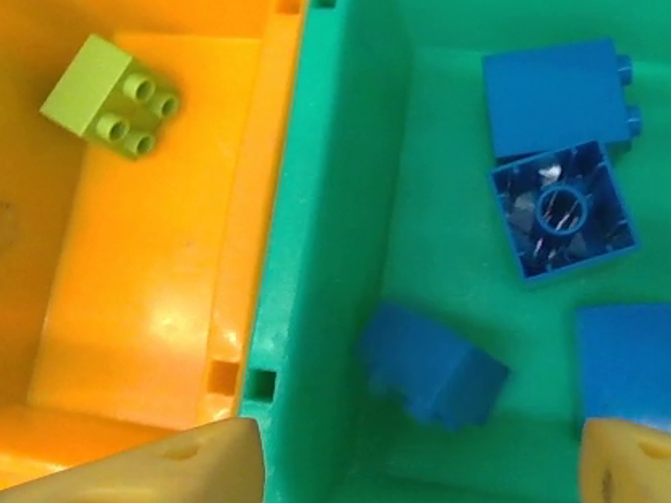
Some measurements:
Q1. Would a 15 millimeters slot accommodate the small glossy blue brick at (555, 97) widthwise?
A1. No

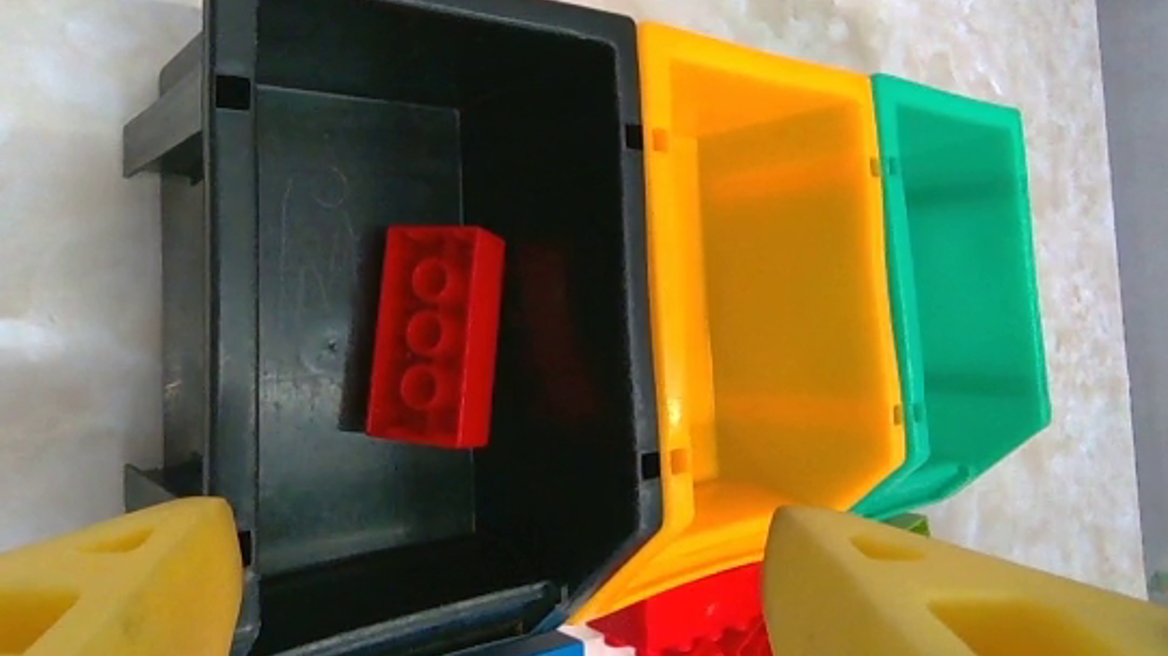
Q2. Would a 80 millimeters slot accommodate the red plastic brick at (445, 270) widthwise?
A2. Yes

